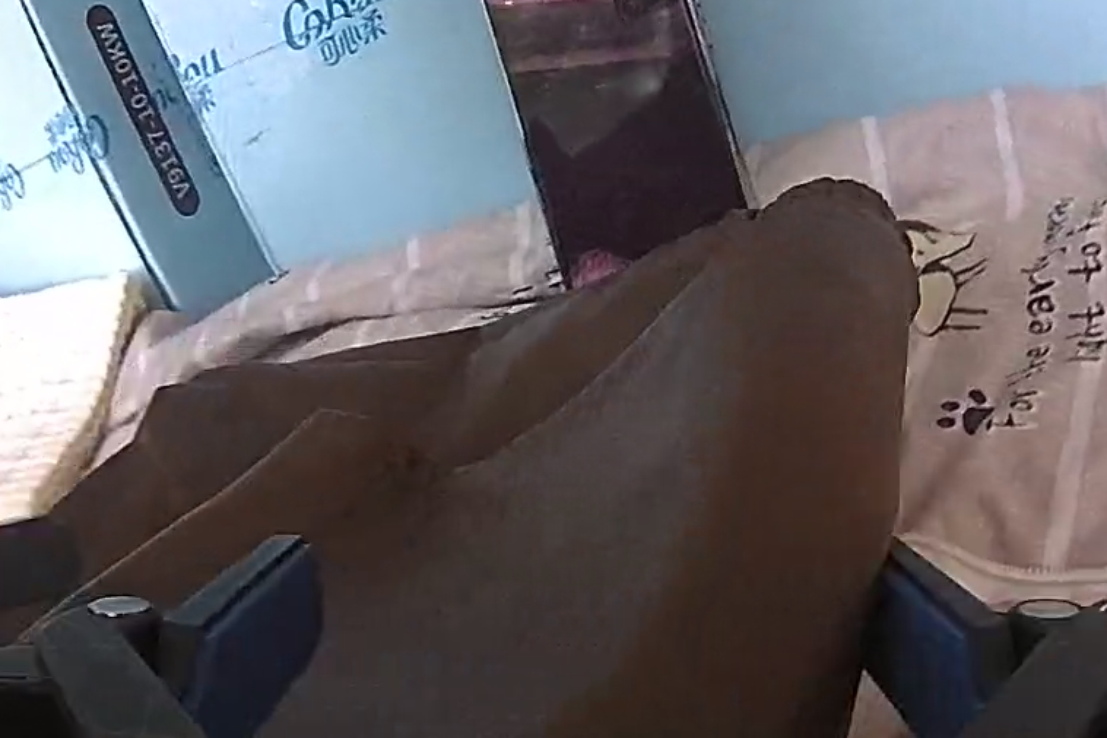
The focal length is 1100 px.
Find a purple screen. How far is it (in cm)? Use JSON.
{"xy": [608, 67], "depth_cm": 38.0}
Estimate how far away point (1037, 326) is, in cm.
26.7
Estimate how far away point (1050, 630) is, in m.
0.090
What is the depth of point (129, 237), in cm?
51.2
